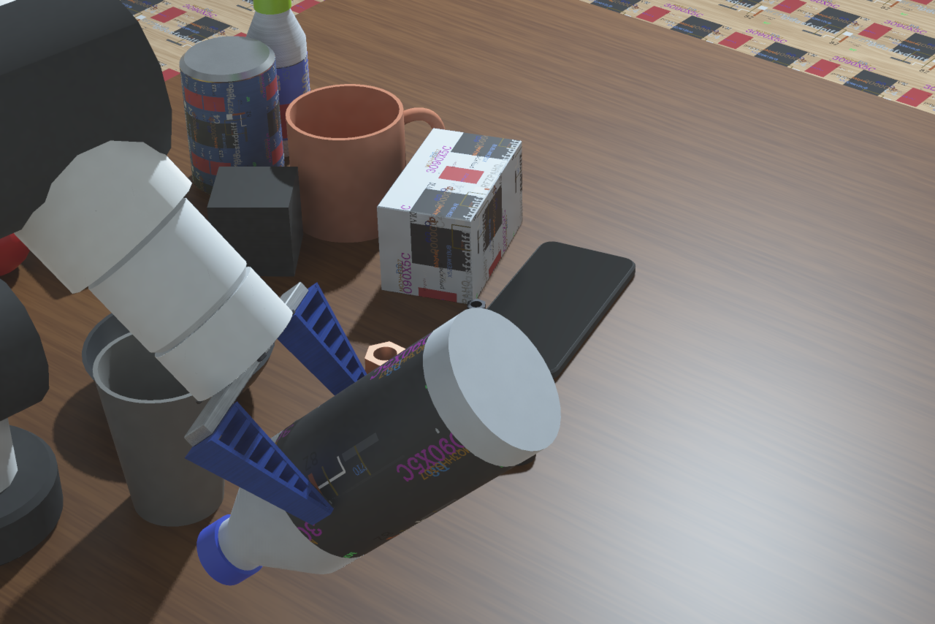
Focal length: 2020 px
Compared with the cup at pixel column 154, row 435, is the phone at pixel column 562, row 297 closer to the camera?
no
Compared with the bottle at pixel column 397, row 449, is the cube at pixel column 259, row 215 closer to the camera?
no
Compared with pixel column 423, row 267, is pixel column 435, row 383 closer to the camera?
yes
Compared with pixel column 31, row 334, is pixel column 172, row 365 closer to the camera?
yes
